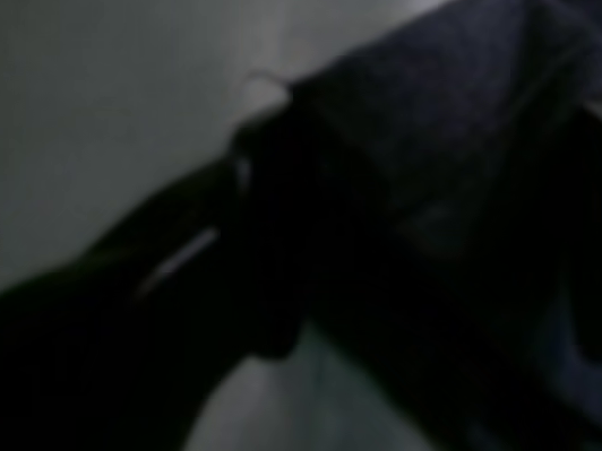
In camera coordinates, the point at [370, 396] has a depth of 14.9 cm.
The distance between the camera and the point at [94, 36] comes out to 15.8 cm.
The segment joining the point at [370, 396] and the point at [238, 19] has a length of 9.7 cm.
